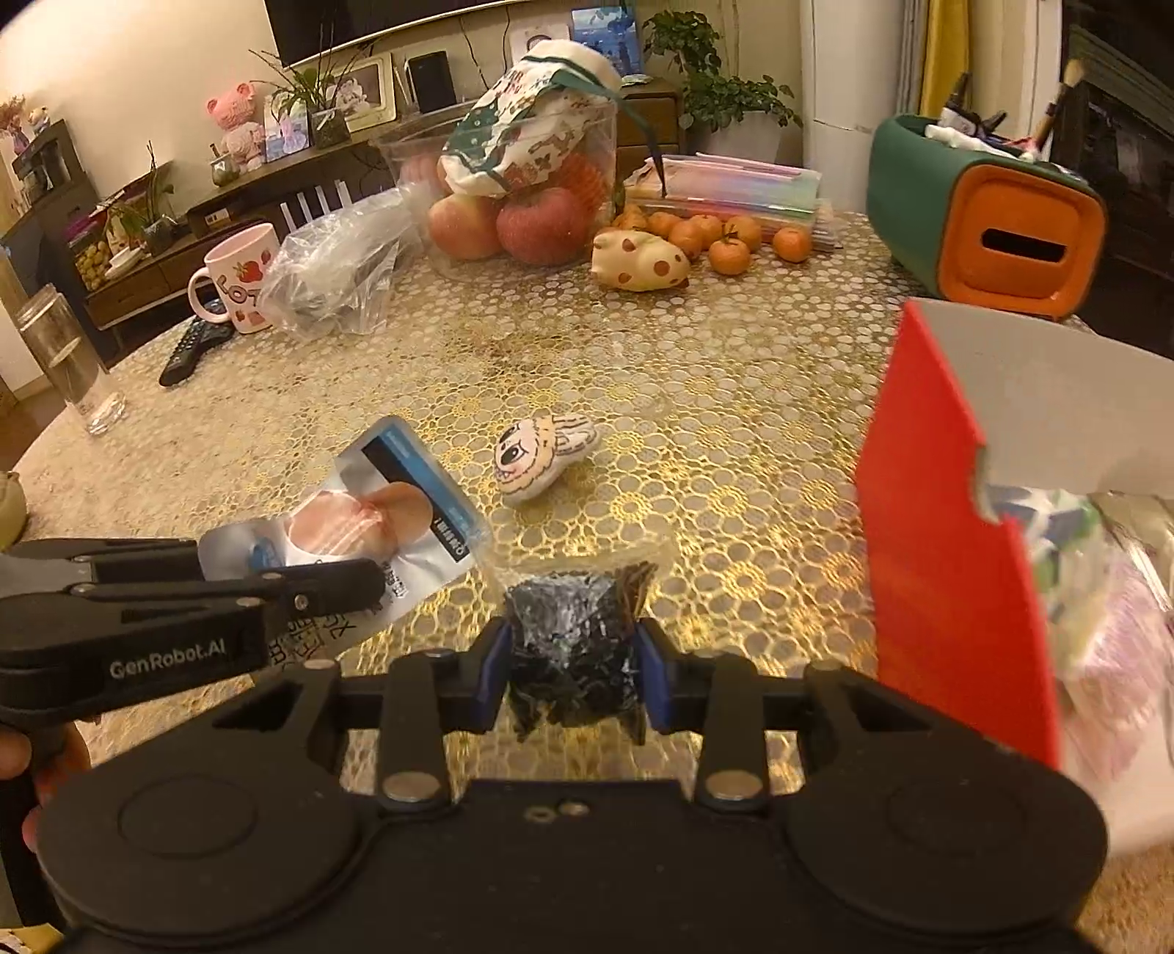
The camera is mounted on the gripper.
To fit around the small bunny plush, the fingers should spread 5.6 cm.
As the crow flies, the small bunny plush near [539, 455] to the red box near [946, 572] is 19.1 cm.
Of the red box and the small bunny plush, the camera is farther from the small bunny plush.
